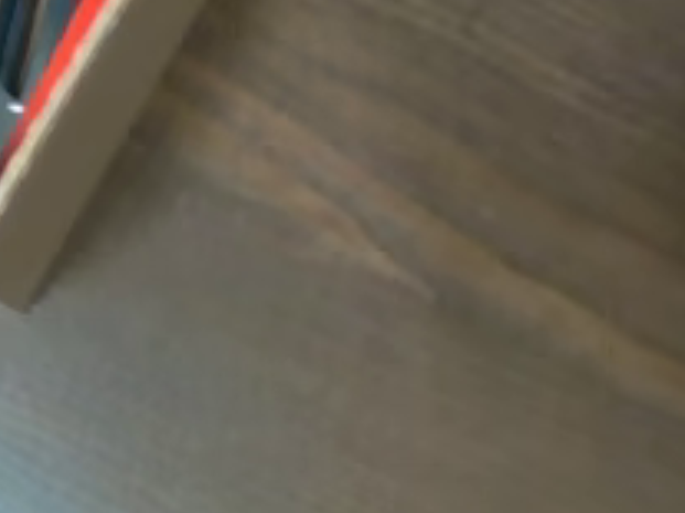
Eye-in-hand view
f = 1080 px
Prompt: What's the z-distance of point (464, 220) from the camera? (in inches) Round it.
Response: 14

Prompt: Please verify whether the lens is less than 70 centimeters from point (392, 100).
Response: Yes

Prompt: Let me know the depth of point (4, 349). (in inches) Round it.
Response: 13

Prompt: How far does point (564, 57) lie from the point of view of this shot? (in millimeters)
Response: 374

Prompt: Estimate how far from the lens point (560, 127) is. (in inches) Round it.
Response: 15

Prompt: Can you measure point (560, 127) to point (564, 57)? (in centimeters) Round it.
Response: 2

